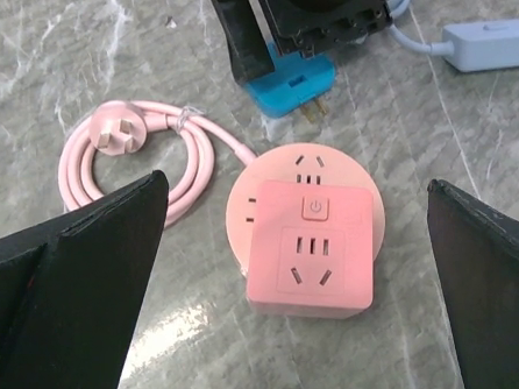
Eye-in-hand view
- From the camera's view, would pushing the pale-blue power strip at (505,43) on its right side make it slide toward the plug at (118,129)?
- yes
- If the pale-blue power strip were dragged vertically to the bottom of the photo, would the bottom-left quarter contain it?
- no
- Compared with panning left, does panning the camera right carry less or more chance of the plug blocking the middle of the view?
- less
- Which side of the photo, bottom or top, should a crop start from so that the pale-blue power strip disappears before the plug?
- top
